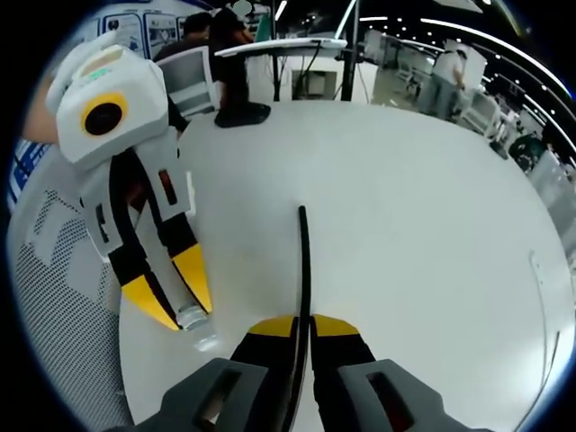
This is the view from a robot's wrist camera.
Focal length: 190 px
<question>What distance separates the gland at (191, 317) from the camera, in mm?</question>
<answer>It's 102 mm away.</answer>
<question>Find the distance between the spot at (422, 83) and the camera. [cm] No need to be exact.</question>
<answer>The camera is 212 cm from the spot at (422, 83).</answer>
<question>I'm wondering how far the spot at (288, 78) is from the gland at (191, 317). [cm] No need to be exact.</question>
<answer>~168 cm</answer>
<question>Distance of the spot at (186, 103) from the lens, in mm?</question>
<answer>Looks like 856 mm.</answer>
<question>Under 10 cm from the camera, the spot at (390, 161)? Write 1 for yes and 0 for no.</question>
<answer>0</answer>
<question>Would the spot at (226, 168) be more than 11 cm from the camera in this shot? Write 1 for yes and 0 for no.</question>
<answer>1</answer>
